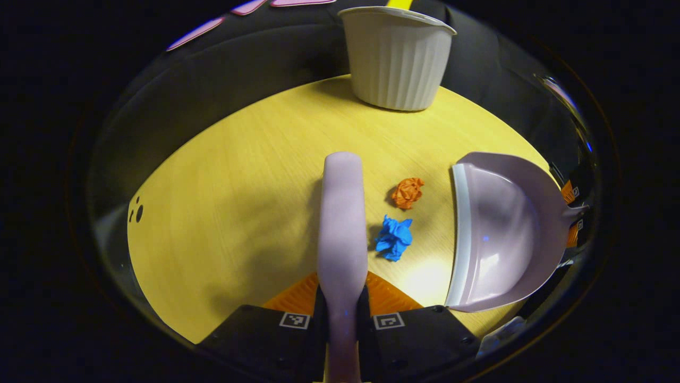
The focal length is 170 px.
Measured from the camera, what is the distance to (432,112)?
251 millimetres

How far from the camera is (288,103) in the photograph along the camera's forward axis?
267 mm

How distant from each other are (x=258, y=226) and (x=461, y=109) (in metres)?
0.46

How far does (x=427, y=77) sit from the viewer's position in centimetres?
17.7

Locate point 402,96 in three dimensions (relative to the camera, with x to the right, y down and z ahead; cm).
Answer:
(10.3, -18.5, 22.2)

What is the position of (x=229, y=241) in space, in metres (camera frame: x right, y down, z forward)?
(-0.124, 0.058, 0.154)

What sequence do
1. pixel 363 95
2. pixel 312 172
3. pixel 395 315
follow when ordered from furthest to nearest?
pixel 363 95
pixel 312 172
pixel 395 315

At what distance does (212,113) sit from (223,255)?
32.4 centimetres

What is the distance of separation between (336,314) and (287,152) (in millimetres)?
203

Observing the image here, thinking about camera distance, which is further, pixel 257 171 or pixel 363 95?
pixel 363 95

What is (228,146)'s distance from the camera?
220 millimetres

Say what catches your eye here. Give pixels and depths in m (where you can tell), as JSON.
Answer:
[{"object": "orange paper ball", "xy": [408, 192], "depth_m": 0.167}, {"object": "small broom", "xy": [341, 213]}, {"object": "blue paper ball", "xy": [394, 238]}, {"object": "white ribbed bin", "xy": [396, 58]}]

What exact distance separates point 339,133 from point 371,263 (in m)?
0.19

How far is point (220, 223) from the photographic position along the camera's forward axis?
0.537 feet

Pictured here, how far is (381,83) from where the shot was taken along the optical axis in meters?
0.21

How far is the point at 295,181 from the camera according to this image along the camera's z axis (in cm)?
18.6

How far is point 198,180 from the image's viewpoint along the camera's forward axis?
0.19 meters

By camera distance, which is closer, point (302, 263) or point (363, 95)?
point (302, 263)
